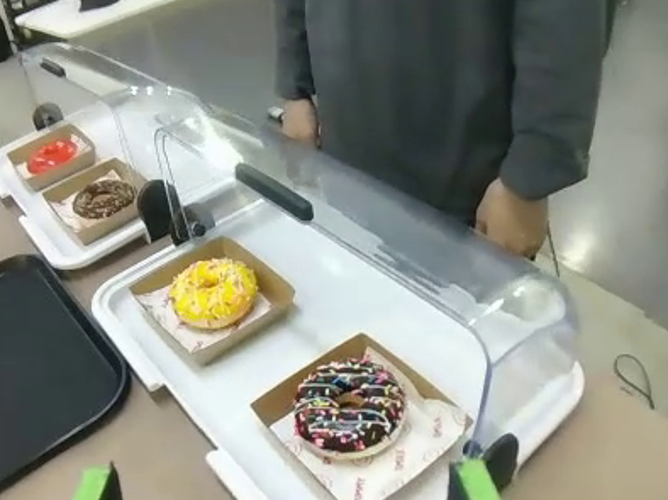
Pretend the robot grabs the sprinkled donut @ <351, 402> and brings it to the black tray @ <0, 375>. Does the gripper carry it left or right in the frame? left
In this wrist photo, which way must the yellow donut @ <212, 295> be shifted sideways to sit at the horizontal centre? right
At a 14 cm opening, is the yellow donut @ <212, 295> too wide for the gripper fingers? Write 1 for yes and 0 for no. 0
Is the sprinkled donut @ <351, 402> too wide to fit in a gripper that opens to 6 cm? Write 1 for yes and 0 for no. 1
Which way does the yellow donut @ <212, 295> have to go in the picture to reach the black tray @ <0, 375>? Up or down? down
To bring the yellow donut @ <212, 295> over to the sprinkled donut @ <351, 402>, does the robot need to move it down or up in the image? down
